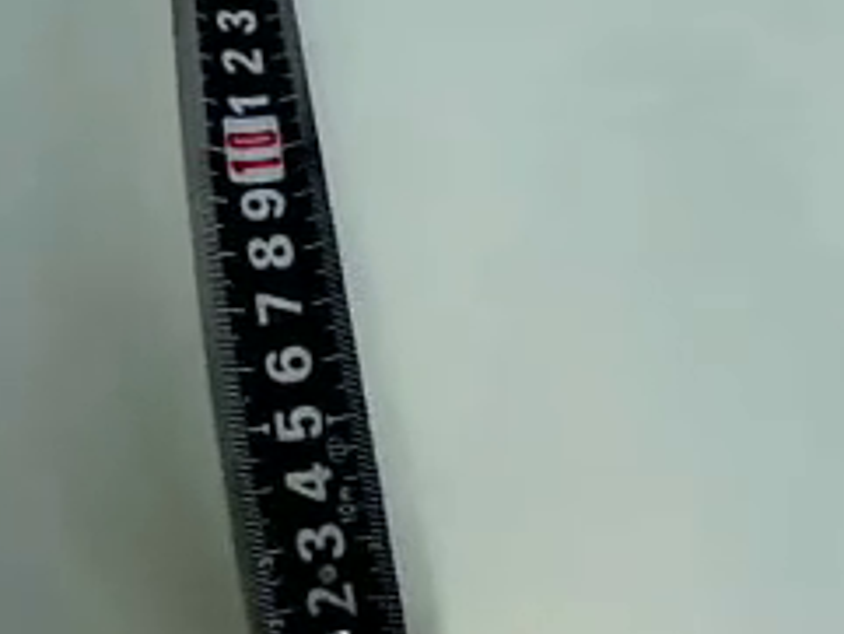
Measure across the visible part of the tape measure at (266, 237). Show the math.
Physical size ~ 2.2 cm
Endpoints: (198, 250), (329, 226)
Apparent size = sqrt((329 - 198)**2 + (250 - 226)**2) = 133 px
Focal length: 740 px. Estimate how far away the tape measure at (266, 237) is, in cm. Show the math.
Depth = focal length * physical size / apparent size = 740 * 2.2 / 133 = 12.2 cm
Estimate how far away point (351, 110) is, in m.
0.147
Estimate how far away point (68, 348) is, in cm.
13.9
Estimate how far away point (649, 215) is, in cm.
14.2
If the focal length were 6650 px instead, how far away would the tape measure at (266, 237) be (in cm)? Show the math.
Depth = focal length * physical size / apparent size = 6650 * 2.2 / 133 = 110.0 cm
